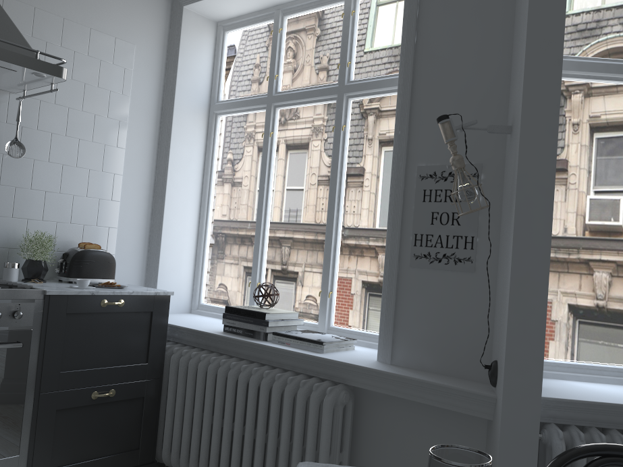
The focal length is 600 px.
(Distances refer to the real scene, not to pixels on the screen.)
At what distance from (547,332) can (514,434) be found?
2.53ft

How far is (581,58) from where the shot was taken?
108 inches

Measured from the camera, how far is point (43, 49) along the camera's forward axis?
11.0 feet

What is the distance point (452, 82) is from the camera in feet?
8.62

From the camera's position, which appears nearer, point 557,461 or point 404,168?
point 557,461

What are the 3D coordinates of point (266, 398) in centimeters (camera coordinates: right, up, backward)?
(-22, -79, -287)

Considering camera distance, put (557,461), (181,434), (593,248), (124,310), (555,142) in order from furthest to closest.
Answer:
(181,434), (124,310), (593,248), (555,142), (557,461)

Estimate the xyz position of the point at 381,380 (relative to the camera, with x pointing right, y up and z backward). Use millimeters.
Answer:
(301, -630, -2575)

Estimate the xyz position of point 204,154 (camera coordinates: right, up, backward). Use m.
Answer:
(-0.74, 0.55, -4.14)

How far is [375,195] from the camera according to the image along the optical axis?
3.26m

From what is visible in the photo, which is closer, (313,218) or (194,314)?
(313,218)

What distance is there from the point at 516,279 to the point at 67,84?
272 centimetres

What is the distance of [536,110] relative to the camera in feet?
6.98

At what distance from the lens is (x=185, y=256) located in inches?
160

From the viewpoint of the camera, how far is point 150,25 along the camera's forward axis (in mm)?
3869

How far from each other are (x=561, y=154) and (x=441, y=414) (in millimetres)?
1301

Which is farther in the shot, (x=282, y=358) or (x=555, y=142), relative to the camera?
(x=282, y=358)

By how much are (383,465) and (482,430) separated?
52 centimetres

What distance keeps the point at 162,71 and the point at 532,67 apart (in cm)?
259

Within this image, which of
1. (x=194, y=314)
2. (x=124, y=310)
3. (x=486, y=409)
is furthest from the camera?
(x=194, y=314)

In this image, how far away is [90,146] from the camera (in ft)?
11.7

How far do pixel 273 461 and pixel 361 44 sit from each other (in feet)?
7.47

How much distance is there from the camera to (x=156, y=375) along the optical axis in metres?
3.27
